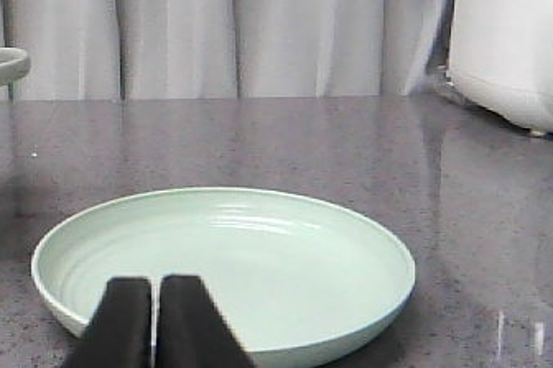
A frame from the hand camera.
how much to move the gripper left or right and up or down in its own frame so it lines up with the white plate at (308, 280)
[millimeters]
Right by 85mm; down by 163mm.
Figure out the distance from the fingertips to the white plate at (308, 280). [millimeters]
337mm.
